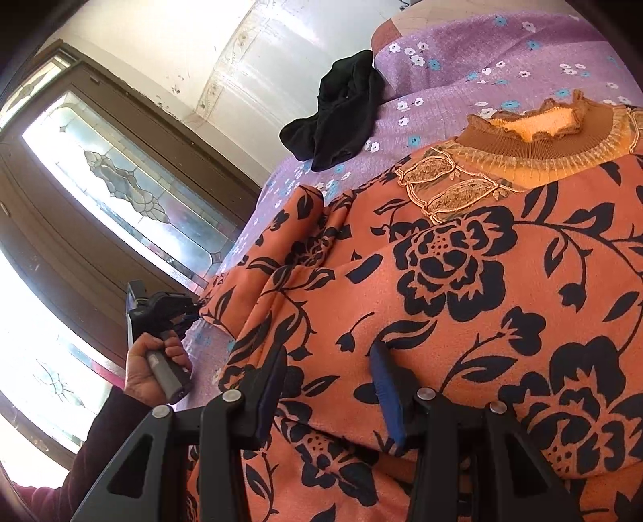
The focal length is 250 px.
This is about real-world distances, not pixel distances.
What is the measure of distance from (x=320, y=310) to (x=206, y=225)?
0.981m

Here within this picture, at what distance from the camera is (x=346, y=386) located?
0.112 m

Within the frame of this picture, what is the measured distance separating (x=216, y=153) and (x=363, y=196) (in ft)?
3.474

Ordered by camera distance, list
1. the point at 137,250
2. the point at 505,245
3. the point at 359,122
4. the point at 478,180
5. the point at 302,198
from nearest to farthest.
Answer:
the point at 505,245
the point at 478,180
the point at 302,198
the point at 359,122
the point at 137,250

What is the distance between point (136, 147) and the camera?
28.72 inches

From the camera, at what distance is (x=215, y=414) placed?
0.064 m

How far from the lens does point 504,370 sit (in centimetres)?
7.3

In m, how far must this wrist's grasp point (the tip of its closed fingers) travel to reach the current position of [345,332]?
0.014

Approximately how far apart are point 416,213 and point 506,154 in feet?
0.277

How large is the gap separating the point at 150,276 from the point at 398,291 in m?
0.961

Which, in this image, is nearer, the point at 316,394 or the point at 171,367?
the point at 316,394

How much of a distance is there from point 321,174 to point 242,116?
30.28 inches

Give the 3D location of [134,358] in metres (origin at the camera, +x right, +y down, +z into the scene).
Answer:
(-0.259, 0.102, 0.248)

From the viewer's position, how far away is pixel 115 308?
675 mm

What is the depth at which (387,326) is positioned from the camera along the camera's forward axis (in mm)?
121

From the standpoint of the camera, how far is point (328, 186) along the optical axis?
1.188ft

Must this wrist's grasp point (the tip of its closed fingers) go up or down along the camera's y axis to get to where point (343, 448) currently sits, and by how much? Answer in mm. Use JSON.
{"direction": "down", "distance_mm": 32}

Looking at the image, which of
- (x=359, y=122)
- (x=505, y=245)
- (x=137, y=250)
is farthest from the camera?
(x=137, y=250)

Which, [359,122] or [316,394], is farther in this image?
[359,122]

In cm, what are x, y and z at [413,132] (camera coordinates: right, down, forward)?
(11.6, -20.0, 26.9)

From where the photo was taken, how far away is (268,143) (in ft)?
3.181

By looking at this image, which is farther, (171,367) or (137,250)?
(137,250)

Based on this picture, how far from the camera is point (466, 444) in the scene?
58 millimetres

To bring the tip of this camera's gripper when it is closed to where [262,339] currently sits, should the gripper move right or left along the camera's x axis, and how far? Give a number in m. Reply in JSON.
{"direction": "left", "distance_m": 0.044}

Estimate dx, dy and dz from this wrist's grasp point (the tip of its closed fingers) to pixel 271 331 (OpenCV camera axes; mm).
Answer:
(-39, -3, 36)

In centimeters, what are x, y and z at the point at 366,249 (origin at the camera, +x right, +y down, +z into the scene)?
(3.0, -2.5, 18.5)

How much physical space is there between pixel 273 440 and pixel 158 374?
8.69 inches
